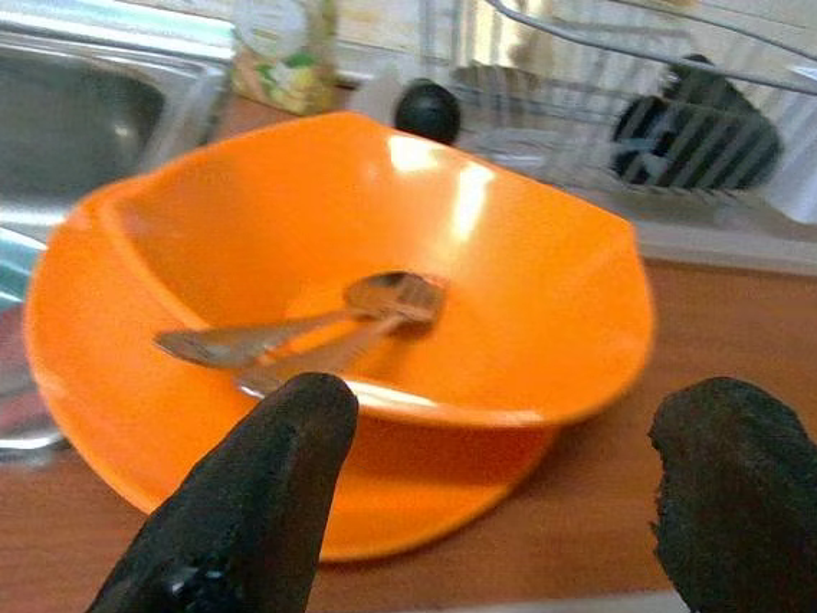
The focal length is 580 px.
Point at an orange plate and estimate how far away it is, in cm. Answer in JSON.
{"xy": [504, 353], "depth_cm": 25.8}
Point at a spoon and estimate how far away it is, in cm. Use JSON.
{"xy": [227, 346], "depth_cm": 14.5}
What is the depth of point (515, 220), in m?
0.283
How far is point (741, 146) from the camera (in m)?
0.429
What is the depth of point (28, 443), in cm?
18.5
